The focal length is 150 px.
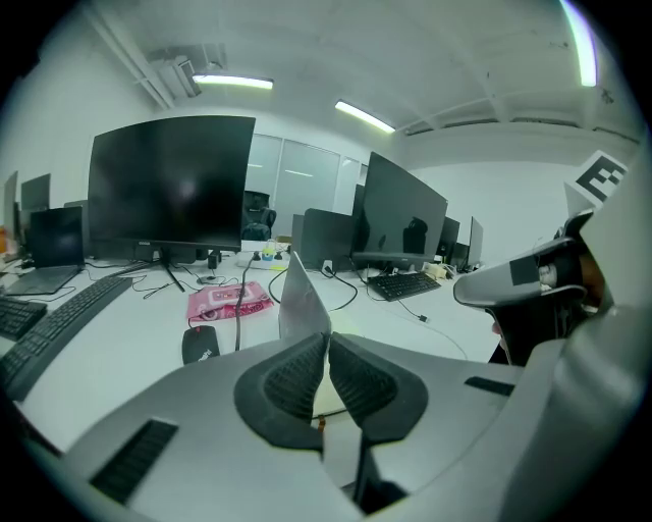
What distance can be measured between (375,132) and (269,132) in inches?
103.21

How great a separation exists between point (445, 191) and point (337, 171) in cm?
240.5

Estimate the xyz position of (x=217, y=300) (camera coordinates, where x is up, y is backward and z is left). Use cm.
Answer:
(-9.1, -28.3, 22.7)

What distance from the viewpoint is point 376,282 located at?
0.548 m

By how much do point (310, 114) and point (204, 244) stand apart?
374.3 centimetres

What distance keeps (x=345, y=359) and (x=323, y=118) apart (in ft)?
13.346

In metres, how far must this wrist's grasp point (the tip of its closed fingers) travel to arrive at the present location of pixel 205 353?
0.198

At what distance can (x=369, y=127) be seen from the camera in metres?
3.152

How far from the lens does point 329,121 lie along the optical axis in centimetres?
279.1

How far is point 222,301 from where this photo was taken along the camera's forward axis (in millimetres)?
284

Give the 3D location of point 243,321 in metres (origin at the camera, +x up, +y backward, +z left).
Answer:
(-0.133, -0.285, 0.167)

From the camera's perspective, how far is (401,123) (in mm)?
2956

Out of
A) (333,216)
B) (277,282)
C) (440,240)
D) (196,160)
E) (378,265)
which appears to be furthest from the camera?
(440,240)

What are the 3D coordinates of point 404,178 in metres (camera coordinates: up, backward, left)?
(0.314, -0.543, -0.319)

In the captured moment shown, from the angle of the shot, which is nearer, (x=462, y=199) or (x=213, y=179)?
(x=213, y=179)

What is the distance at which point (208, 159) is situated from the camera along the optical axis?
0.996ft

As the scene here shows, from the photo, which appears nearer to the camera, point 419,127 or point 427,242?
point 427,242

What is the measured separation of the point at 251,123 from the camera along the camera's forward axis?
12.17 inches

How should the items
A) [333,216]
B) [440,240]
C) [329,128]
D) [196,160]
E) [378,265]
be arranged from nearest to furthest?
[196,160], [333,216], [378,265], [440,240], [329,128]

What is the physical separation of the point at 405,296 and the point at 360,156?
12.548 ft

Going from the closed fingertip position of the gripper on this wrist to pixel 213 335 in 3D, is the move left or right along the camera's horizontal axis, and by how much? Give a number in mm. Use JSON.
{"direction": "left", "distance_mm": 185}

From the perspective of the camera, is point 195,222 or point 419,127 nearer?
point 195,222

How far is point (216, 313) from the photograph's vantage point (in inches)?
10.42

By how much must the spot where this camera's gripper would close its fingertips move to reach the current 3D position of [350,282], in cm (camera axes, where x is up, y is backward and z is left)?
(-4.6, -48.3, -9.2)

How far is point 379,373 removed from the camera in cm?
6.1

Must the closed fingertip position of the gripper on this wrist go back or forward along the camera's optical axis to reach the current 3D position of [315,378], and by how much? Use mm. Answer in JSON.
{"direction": "back", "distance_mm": 21}

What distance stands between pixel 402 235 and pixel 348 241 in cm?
23.7
